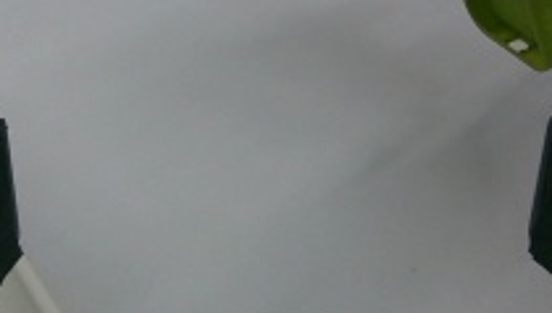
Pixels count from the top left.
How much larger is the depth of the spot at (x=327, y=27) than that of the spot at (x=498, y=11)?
5.1 in.
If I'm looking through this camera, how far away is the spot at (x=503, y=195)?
11.8 in.
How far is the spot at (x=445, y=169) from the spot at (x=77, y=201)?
7.4 in.
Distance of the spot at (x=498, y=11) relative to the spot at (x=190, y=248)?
7.1 in.
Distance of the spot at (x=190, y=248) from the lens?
9.8 in.
